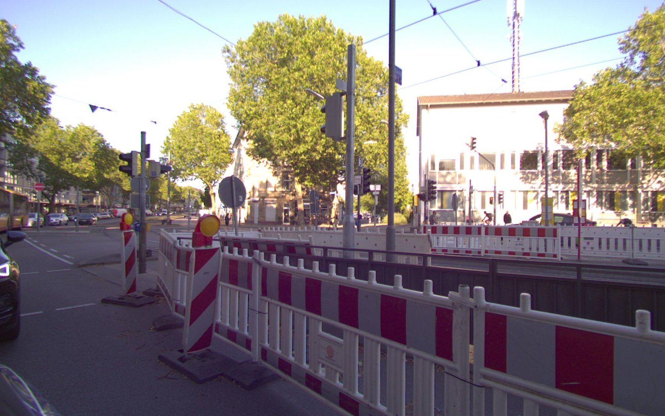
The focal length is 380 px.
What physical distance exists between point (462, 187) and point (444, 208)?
8.74ft

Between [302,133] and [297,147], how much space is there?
7.66 feet

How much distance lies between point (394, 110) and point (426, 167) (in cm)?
3464

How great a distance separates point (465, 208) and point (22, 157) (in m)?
66.2

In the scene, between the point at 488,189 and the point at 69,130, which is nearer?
the point at 488,189

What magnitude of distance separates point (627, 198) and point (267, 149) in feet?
109

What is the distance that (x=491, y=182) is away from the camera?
36.9 meters

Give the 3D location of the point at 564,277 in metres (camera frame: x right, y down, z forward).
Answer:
(6.14, 1.77, 10.07)

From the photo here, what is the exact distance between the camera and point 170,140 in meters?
62.4

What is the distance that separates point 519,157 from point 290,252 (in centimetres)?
3649

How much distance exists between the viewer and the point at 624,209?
34.8 m

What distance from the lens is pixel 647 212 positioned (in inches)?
1349

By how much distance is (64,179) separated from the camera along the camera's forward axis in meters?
63.3

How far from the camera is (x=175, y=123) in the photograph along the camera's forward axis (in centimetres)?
6655

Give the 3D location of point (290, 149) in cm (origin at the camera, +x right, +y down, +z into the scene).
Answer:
(-381, -516, 3516)

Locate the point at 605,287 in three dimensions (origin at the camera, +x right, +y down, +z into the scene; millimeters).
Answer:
(5664, 1604, 7901)

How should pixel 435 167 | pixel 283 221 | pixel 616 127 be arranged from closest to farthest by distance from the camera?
pixel 616 127 → pixel 435 167 → pixel 283 221

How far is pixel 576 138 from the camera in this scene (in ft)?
93.8

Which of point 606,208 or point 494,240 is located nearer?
point 494,240

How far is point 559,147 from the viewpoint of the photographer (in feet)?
117

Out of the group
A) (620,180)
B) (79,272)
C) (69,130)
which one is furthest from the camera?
(69,130)

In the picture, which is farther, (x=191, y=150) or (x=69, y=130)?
(x=69, y=130)

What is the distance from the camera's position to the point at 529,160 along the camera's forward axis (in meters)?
38.9
